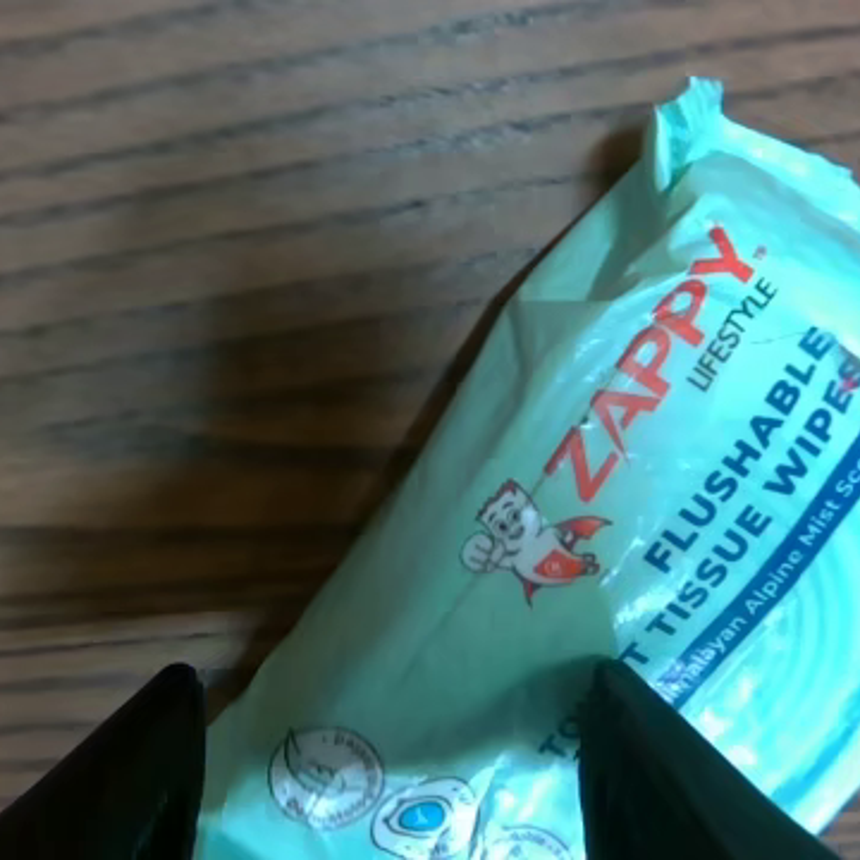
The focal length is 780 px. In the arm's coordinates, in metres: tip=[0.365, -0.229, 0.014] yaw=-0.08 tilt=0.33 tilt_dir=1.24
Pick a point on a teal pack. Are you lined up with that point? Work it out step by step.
Teal pack: pixel (770, 455)
Going straight down, the gripper lands at: (375, 706)
Error right in the image: about 0.045 m
Error up in the image: about 0.032 m
Image right, in the arm's axes = (cos(yaw), sin(yaw)) = (cos(-0.08), sin(-0.08)) = (0.997, -0.080)
Image up, in the arm's axes = (-sin(yaw), cos(yaw)) = (0.080, 0.997)
Move = error right * image right + error up * image up = 0.045 * (0.997, -0.080) + 0.032 * (0.080, 0.997) = (0.047, 0.028) m
New position = tip + move = (0.365, -0.229) + (0.047, 0.028) = (0.412, -0.201) m
Length of the move = sqrt(0.047^2 + 0.028^2) = 0.055 m
Lined up (within 0.02 m)? 0.055 >= 0.02, so no
